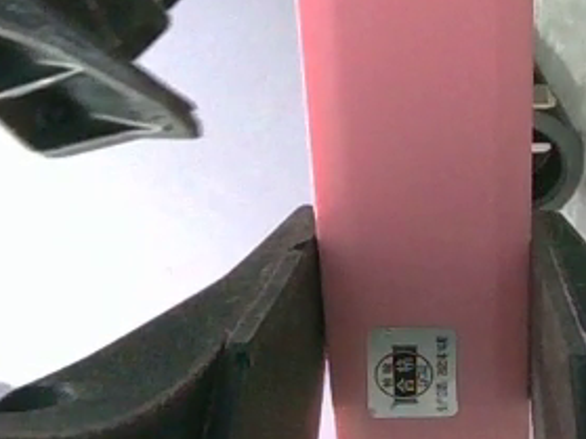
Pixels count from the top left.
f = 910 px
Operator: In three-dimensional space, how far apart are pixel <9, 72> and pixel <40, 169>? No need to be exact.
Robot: 0.55 m
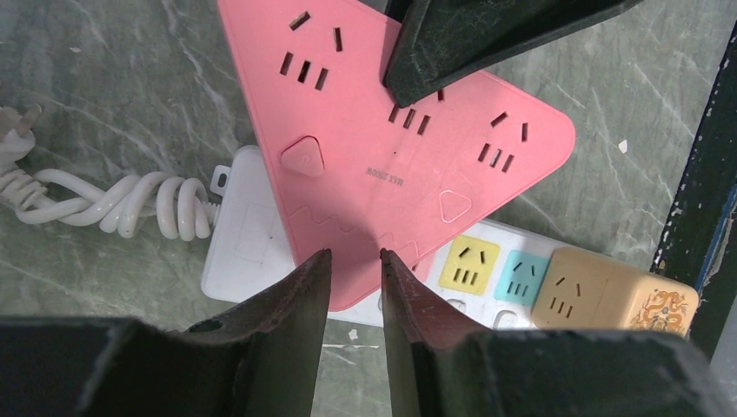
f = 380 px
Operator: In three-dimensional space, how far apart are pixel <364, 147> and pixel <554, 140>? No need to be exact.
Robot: 0.08 m
